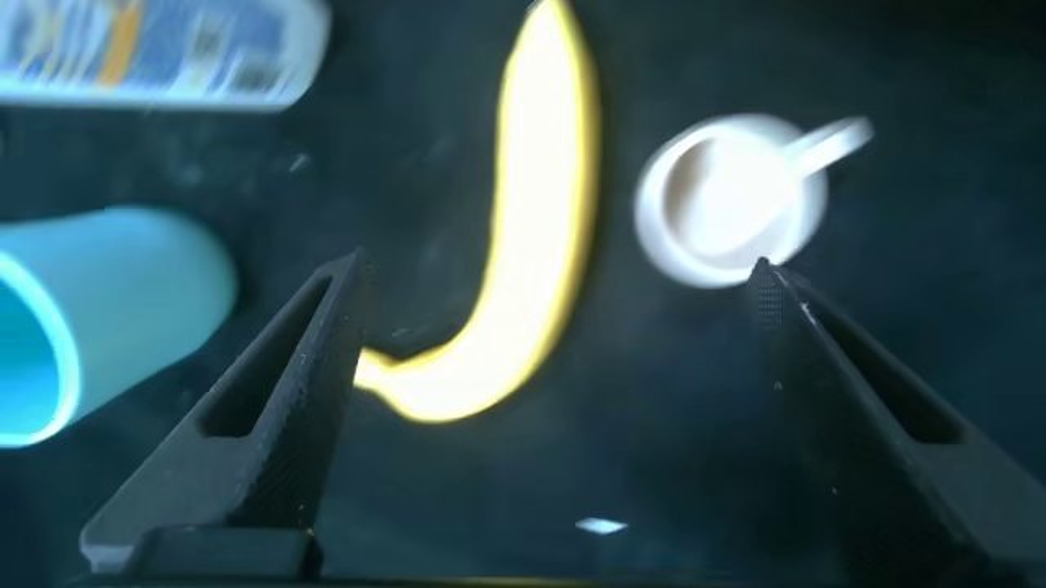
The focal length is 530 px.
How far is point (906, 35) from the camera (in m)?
0.18
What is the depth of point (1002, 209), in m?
0.20
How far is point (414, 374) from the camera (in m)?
0.24
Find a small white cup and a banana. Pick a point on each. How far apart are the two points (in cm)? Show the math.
Small white cup: at (729, 195), depth ≈ 20.5 cm
Banana: at (515, 260), depth ≈ 20.4 cm
Offset across the image ≈ 8.7 cm
Depth offset = 20.5 - 20.4 = 0.1 cm
Total distance = sqrt(offset across the image^2 + depth offset^2) = sqrt(8.7^2 + 0.1^2) = 8.7 cm
